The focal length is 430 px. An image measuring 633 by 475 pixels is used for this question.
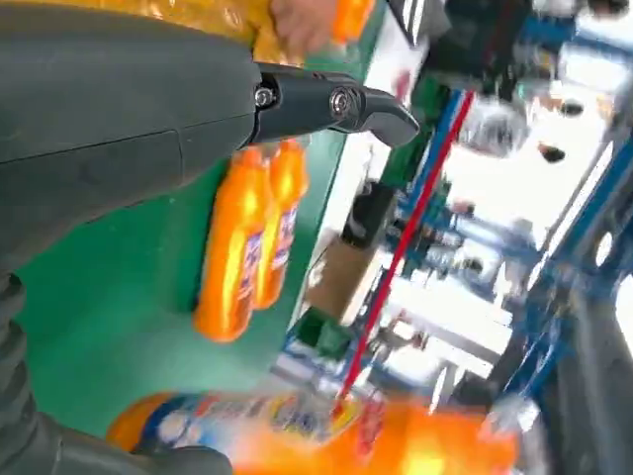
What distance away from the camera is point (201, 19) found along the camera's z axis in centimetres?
36.7

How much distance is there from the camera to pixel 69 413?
420 mm

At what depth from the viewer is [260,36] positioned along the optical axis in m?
0.460

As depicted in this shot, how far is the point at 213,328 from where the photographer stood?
0.585m

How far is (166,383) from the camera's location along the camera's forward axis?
0.611 m

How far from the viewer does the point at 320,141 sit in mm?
791
